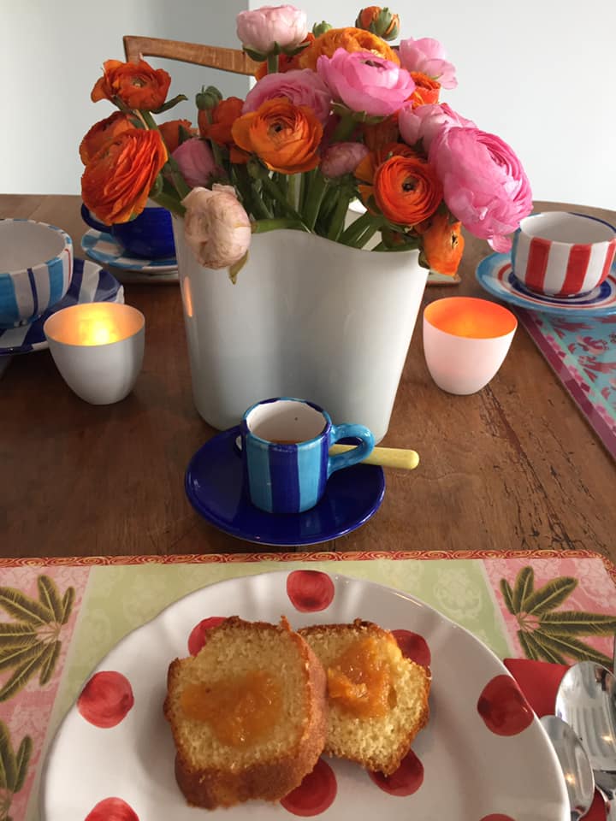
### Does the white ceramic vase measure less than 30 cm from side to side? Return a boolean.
True

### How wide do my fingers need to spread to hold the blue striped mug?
8.2 cm

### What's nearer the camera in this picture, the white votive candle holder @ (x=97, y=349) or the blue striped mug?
The blue striped mug

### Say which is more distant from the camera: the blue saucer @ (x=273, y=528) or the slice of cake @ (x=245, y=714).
The blue saucer

